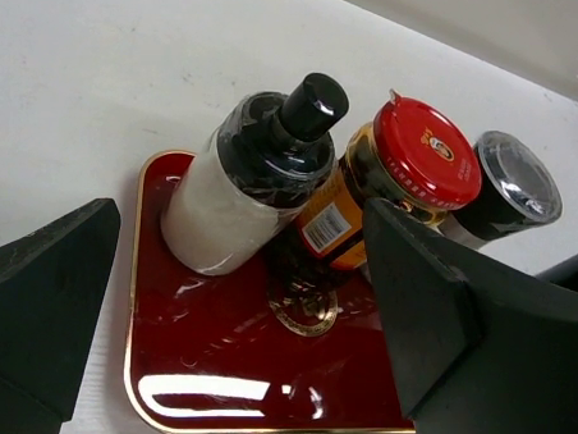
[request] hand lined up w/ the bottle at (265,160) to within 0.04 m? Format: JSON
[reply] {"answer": false}
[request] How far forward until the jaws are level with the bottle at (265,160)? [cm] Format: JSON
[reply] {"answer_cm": 6.4}
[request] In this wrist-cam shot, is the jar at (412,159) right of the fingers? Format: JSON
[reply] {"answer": true}
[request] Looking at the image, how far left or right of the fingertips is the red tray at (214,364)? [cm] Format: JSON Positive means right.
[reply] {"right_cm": -1.8}
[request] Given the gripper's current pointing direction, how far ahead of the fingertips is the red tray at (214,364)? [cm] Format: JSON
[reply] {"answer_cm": 0.5}
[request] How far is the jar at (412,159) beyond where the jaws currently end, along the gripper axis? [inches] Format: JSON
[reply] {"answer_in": 2.7}
